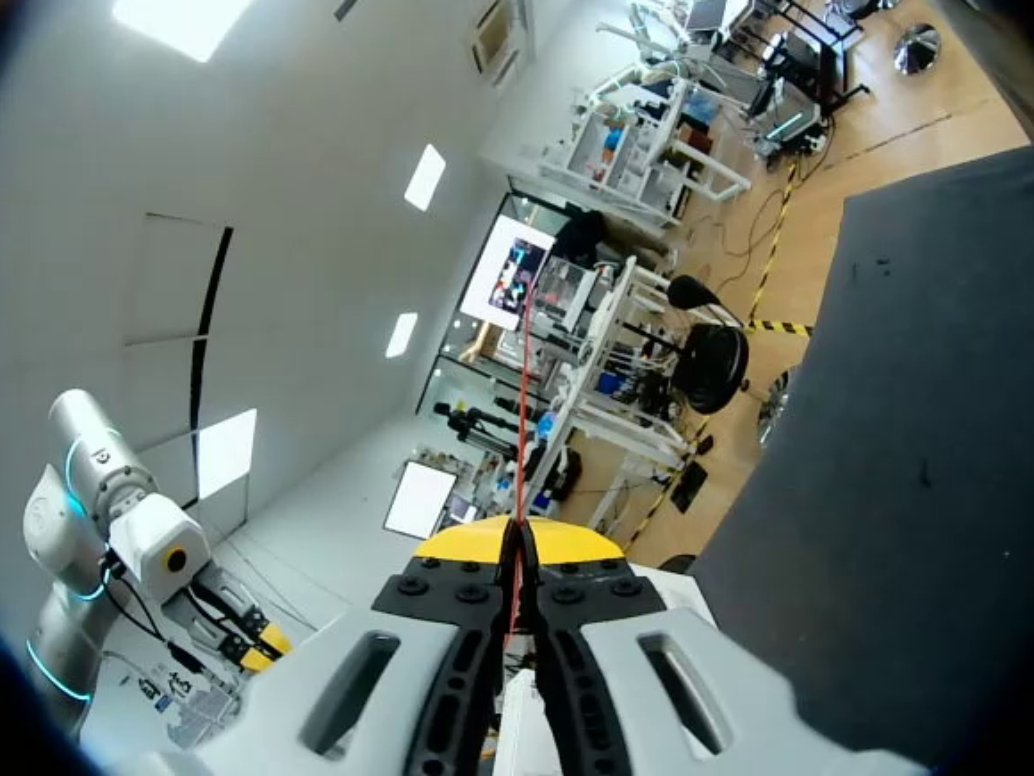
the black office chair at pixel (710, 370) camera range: 1.22 m
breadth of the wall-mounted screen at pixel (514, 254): 0.32 m
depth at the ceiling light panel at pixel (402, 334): 4.66 m
